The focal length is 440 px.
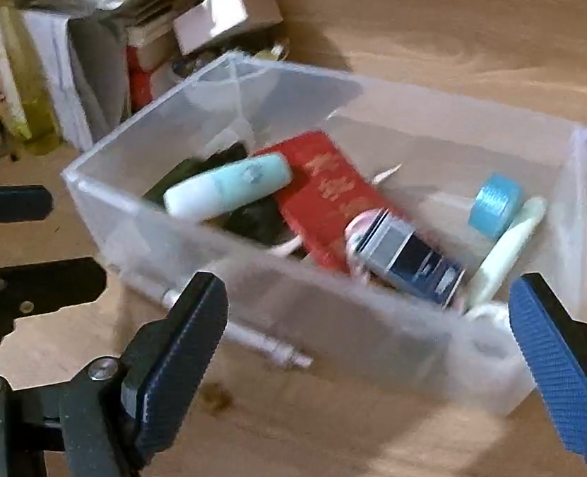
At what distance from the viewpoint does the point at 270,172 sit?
0.803 feet

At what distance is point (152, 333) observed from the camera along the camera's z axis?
0.089 m

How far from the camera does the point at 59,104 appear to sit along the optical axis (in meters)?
0.355

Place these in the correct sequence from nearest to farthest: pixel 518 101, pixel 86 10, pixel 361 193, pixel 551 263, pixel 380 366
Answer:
pixel 380 366 < pixel 551 263 < pixel 361 193 < pixel 86 10 < pixel 518 101

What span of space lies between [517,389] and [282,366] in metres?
0.114

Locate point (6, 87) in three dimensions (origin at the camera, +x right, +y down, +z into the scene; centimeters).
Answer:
(-28.5, -12.8, 33.8)

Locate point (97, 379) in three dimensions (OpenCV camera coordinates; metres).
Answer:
(-0.039, 0.028, 0.077)

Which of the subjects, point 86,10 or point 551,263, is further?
point 86,10

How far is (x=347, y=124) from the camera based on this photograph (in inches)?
11.64

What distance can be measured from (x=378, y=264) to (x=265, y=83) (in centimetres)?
17.7

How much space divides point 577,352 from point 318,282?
101 millimetres

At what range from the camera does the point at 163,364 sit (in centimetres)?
8.1

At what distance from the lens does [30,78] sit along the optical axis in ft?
1.127

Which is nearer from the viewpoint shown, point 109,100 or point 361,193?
point 361,193

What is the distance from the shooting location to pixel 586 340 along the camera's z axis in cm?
7.4

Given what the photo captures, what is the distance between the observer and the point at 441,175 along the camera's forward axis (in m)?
0.287

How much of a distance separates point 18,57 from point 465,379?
425 millimetres

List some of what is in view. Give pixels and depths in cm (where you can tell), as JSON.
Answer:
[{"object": "small blue box", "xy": [409, 258], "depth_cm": 19.9}, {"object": "blue tape roll", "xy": [494, 205], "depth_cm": 23.2}, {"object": "red packet", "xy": [331, 194], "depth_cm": 25.4}, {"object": "pale mint tube", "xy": [229, 185], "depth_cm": 23.6}, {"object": "clear plastic bin", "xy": [303, 307]}, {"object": "yellow bottle", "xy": [13, 53], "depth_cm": 31.6}]
